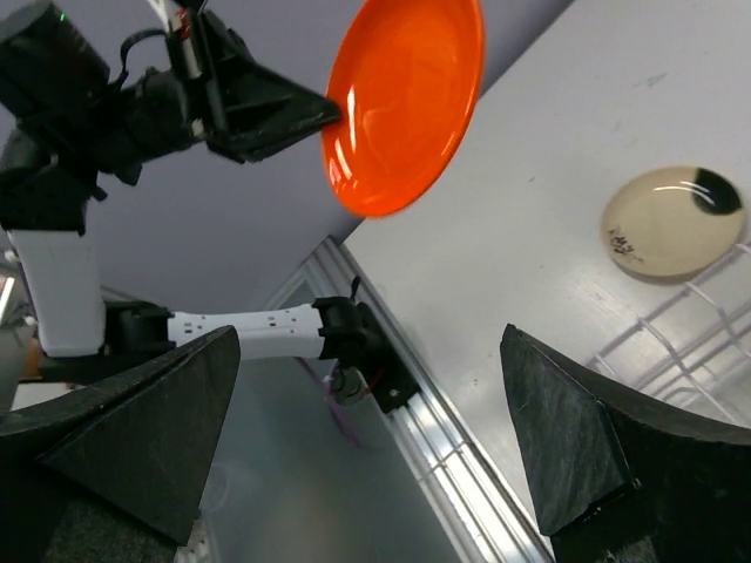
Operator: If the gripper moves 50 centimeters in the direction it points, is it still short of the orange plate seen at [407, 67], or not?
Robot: No
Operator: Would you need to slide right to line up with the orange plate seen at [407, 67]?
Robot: Yes
